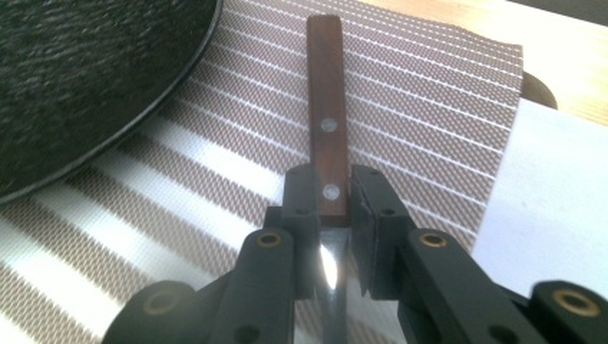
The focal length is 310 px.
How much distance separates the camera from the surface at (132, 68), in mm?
140 millimeters
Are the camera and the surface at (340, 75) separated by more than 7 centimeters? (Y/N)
Y
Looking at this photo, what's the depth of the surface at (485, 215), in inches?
4.5 inches
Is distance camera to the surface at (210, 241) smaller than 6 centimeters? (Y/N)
N
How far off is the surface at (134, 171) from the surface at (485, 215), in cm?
14.0 centimeters
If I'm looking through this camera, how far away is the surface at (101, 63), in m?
0.146 meters
